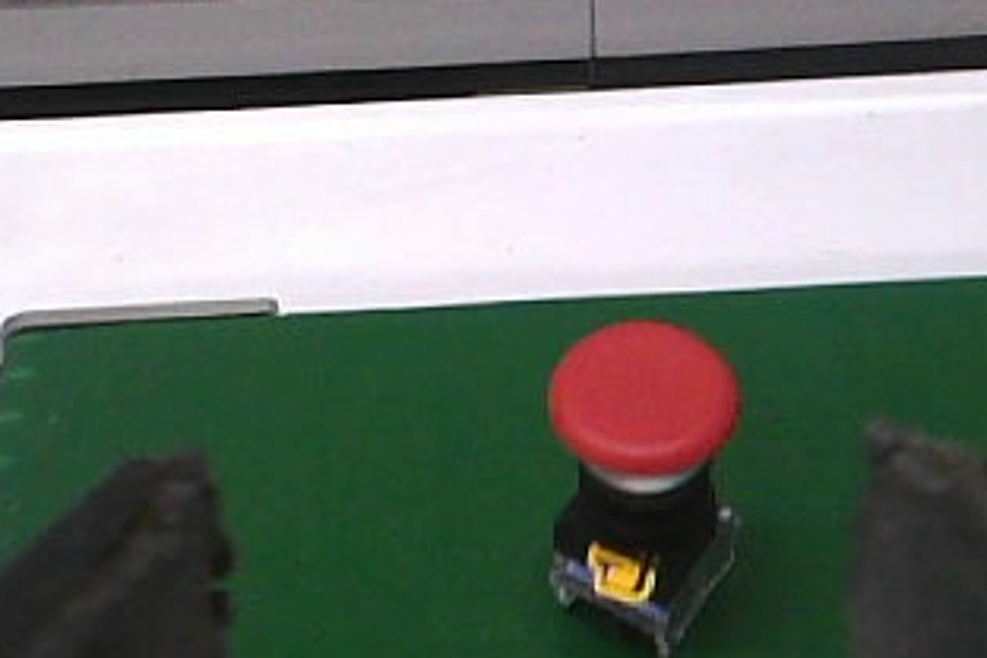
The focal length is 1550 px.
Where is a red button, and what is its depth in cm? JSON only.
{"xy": [643, 397], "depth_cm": 33.2}
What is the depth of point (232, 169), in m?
0.576
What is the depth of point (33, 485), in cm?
39.7
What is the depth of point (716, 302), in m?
0.427
